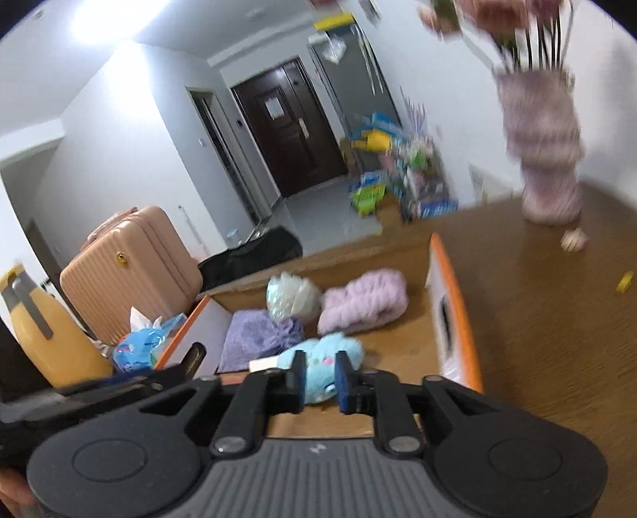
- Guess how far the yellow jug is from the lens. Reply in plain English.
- The depth is 0.396 m.
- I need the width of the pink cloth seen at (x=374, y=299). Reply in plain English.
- I'd estimate 0.058 m.
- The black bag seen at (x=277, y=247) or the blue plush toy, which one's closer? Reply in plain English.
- The blue plush toy is the nearer one.
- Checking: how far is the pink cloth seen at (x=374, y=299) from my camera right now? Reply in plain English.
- Close to 0.302 m.
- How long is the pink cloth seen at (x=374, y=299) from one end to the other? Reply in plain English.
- Estimated 0.097 m.
